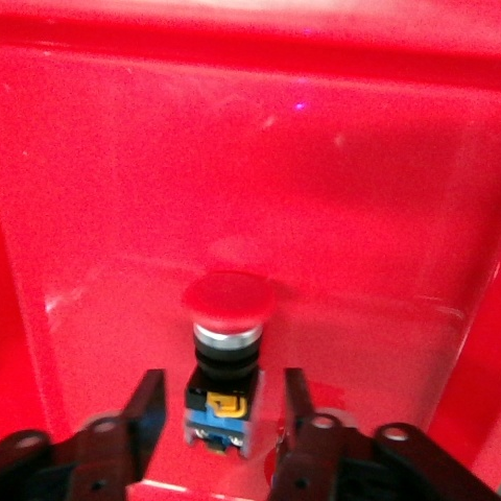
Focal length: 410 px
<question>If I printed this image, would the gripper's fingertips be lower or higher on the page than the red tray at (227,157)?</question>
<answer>lower</answer>
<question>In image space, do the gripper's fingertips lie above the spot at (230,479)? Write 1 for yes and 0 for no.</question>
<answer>1</answer>
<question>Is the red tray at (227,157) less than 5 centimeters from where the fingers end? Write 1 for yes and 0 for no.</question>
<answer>0</answer>
